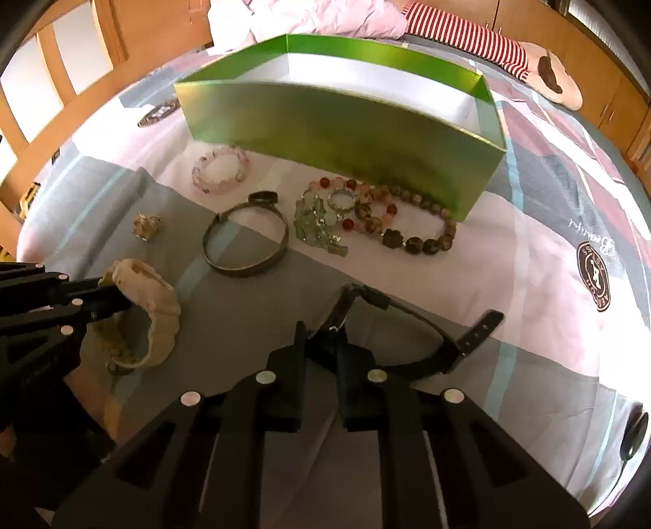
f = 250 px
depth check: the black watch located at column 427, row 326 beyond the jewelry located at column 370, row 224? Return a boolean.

False

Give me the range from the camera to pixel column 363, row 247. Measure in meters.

0.157 m

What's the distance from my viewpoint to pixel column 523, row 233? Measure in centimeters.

16.4 cm

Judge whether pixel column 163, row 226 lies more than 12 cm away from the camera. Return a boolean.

True

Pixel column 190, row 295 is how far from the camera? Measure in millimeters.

141 mm

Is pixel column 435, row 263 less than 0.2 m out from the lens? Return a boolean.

True

